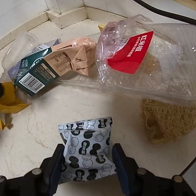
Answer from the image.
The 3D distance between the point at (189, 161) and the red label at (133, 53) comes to 12.7 cm.
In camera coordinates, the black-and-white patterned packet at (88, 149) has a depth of 10.3 cm.
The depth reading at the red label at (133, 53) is 10.6 cm.
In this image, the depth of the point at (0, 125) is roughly 14.0 cm.
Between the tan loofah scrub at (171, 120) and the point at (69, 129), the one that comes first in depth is the tan loofah scrub at (171, 120).
